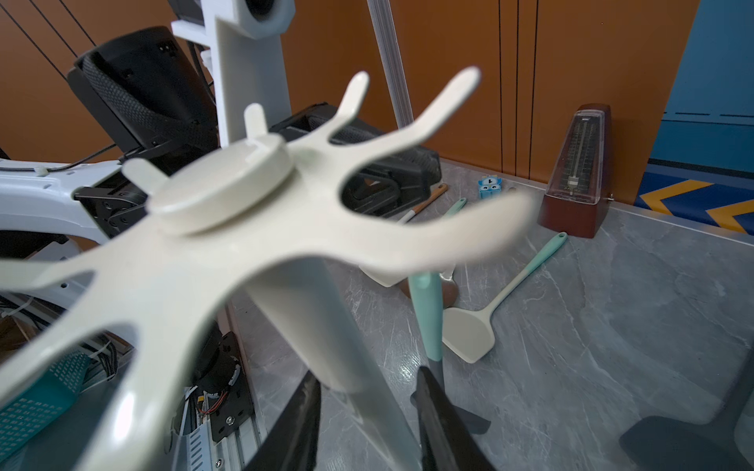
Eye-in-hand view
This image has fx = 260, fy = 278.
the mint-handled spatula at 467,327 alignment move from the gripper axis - right by 14.9 cm, down by 22.0 cm
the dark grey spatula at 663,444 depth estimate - 26.6 cm
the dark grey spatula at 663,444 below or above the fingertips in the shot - below
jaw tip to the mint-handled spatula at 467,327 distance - 35.8 cm
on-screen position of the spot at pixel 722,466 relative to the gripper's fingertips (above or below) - below
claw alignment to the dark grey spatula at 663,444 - right by 29.6 cm, down by 21.1 cm
